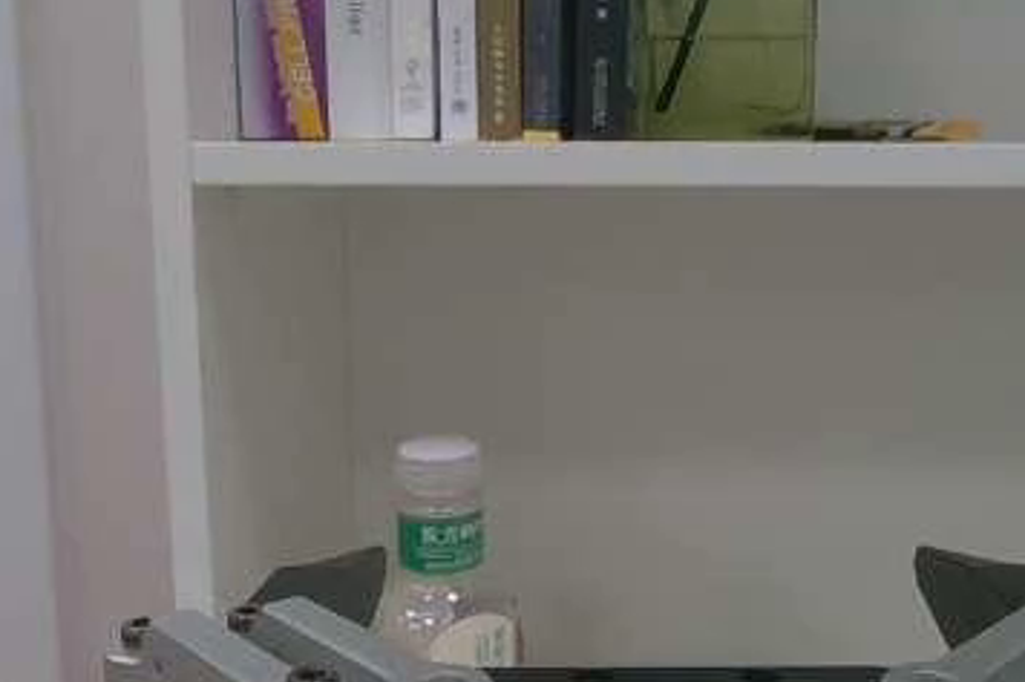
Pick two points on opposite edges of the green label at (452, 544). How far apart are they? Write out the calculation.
True span ≈ 3.8 cm
Opposite edges: (401, 546), (482, 543)
Span in pixels = sqrt((482 - 401)^2 + (546 - 543)^2) = 81 px
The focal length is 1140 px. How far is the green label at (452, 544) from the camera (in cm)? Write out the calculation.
Depth = focal length * true span / span in pixels = 1140 * 3.8 / 81 = 53.5 cm
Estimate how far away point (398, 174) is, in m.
0.480
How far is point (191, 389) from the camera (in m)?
0.498
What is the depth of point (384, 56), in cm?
53.1
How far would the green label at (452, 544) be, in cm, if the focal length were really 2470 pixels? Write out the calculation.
Depth = focal length * true span / span in pixels = 2470 * 3.8 / 81 = 115.9 cm
